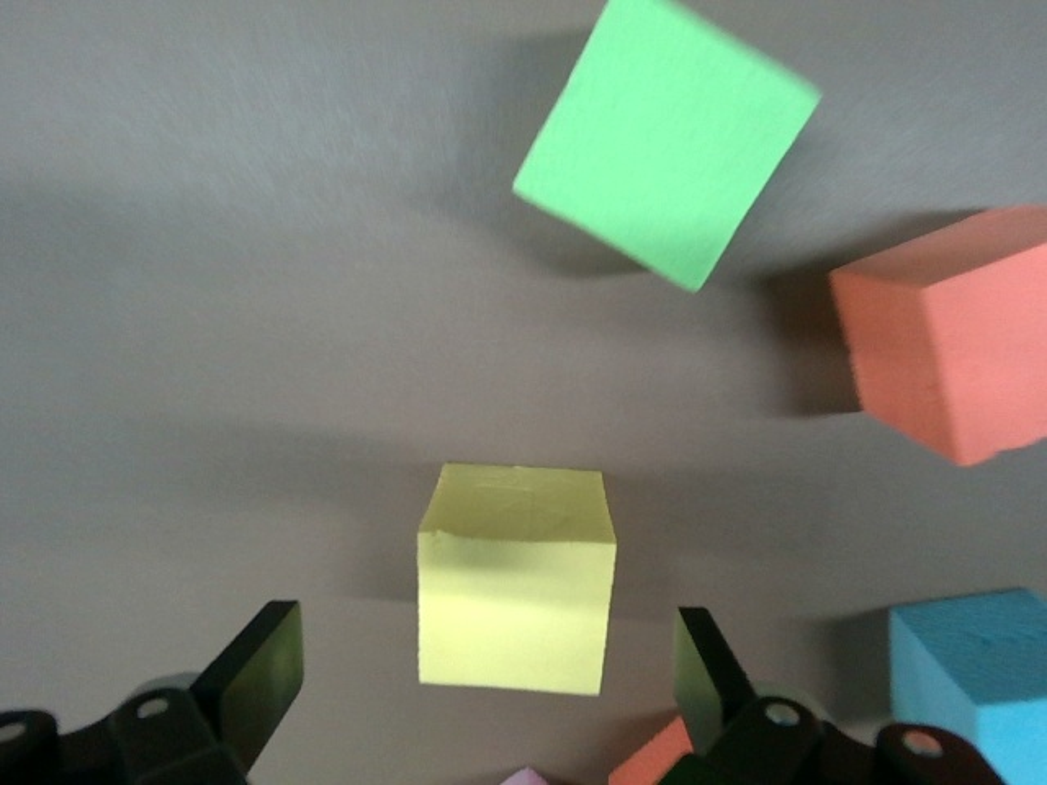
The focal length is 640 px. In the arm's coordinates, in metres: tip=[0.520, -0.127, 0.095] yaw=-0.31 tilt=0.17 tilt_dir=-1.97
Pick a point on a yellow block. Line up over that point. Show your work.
Yellow block: pixel (519, 576)
Spot straight below the gripper: (498, 559)
Offset right in the picture ≈ 0.007 m
Offset up in the picture ≈ -0.006 m
Picture right, in the arm's axes = (cos(yaw), sin(yaw)) = (cos(-0.31), sin(-0.31)) = (0.952, -0.305)
Picture up, in the arm's axes = (-sin(yaw), cos(yaw)) = (0.305, 0.952)
Move = offset right × picture right + offset up × picture up = 0.007 × (0.952, -0.305) + (-0.006) × (0.305, 0.952) = (0.005, -0.008) m
Goal = tip + move = (0.520, -0.127) + (0.005, -0.008) = (0.525, -0.135) m
Length of the move = √(0.005² + (-0.008)²) = 0.009 m
Lined up already (within 0.02 m)? 0.009 < 0.02, so yes
